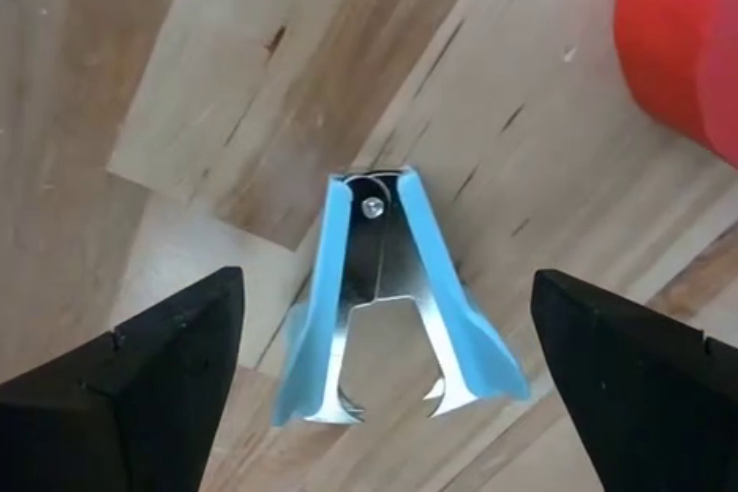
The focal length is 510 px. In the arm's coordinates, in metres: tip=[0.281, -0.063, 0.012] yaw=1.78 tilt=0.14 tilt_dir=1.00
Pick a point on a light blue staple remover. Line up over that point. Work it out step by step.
Light blue staple remover: at (383, 258)
Going straight down, the gripper lands at: (387, 290)
Offset right in the picture ≈ -0.001 m
Offset up in the picture ≈ 0.007 m
Picture right, in the arm's axes = (cos(yaw), sin(yaw)) = (cos(1.78), sin(1.78)) = (-0.208, 0.978)
Picture up, in the arm's axes = (-sin(yaw), cos(yaw)) = (-0.978, -0.208)
Move = offset right × picture right + offset up × picture up = -0.001 × (-0.208, 0.978) + 0.007 × (-0.978, -0.208) = (-0.007, -0.002) m
New position = tip + move = (0.281, -0.063) + (-0.007, -0.002) = (0.274, -0.065) m
Distance to move = √((-0.007)² + (-0.002)²) = 0.007 m
Lined up before moving (within 0.02 m)? 0.007 < 0.02, so yes
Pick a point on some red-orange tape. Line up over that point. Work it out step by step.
Red-orange tape: at (735, 43)
Going straight down, the gripper lands at: (387, 290)
Offset right in the picture ≈ 0.047 m
Offset up in the picture ≈ 0.054 m
Picture right, in the arm's axes = (cos(yaw), sin(yaw)) = (cos(1.78), sin(1.78)) = (-0.208, 0.978)
Picture up, in the arm's axes = (-sin(yaw), cos(yaw)) = (-0.978, -0.208)
Move = offset right × picture right + offset up × picture up = 0.047 × (-0.208, 0.978) + 0.054 × (-0.978, -0.208) = (-0.063, 0.035) m
New position = tip + move = (0.281, -0.063) + (-0.063, 0.035) = (0.218, -0.028) m
Distance to move = √((-0.063)² + 0.035²) = 0.072 m
Lined up before moving (within 0.02 m)? 0.072 ≥ 0.02, so no
